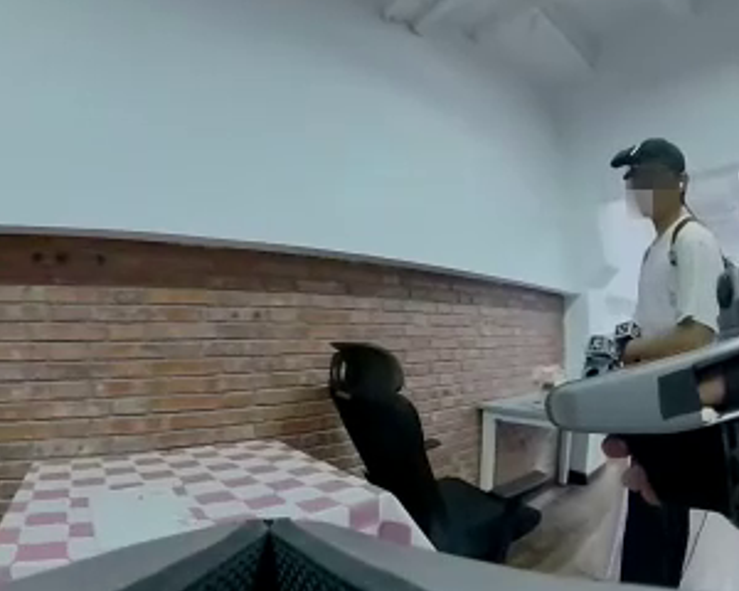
### How far back from the lens is pixel [503, 284]?
2.3 m

### Give the 3D distance separating the brick wall at [92, 360] and pixel [481, 262].
1.8 m

### Estimate how far pixel [503, 284] lies from pixel [572, 131] in the physical scene.
1.8 m

### From the camera's point of view, how much farther is pixel [572, 131] than pixel [311, 417]?
1.7 m

### Find the real distance, not the image one, between pixel [272, 434] and pixel [75, 402].
0.7 m

### Estimate the real-world distance between pixel [444, 87] and pixel [311, 417].
1.9 m

### Please report the distance between the lens and the brick wall at [92, 360].
0.9 m

